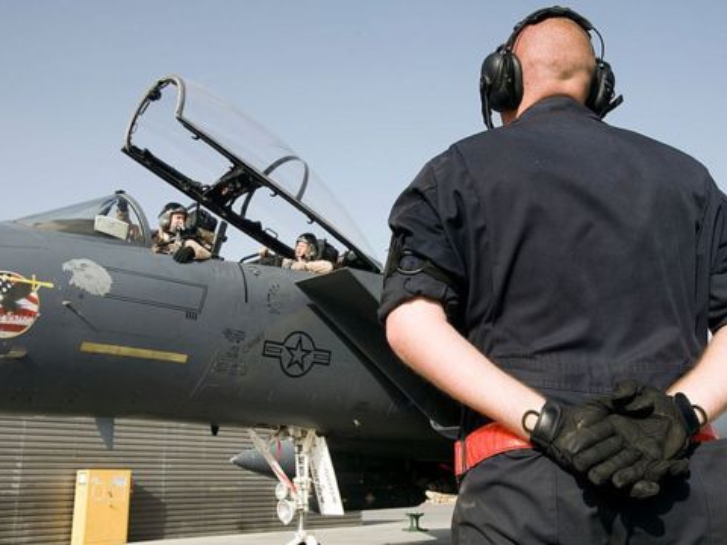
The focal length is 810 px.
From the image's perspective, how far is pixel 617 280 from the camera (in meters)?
1.66

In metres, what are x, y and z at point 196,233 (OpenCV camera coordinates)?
(-1.43, -0.33, 7.02)

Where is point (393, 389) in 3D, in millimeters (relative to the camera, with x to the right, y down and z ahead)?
(273, 1080, 7483)

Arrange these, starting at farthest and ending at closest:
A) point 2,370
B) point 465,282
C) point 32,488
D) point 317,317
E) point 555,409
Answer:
point 32,488 > point 317,317 > point 2,370 > point 465,282 > point 555,409

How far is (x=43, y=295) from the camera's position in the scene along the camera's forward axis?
224 inches

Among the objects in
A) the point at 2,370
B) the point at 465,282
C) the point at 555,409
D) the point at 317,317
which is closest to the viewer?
the point at 555,409

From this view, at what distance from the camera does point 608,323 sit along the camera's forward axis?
164 cm

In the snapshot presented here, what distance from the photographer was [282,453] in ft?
31.3

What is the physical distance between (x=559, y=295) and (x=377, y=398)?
19.4 ft

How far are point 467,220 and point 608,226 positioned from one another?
0.30 meters

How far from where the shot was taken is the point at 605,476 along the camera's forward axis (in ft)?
4.54

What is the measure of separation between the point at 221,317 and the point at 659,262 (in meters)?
5.15

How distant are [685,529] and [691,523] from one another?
2 centimetres

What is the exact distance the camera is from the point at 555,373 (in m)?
1.61

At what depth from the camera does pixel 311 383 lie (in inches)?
278

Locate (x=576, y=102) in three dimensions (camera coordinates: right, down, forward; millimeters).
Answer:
(515, -412, 1953)

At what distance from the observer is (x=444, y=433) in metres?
6.68

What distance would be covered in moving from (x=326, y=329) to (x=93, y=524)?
10183 mm

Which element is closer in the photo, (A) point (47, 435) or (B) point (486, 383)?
(B) point (486, 383)

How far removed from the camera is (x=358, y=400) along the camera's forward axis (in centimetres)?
736

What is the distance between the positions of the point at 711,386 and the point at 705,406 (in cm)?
5

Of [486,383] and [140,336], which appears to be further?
[140,336]

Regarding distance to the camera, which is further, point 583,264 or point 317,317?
point 317,317
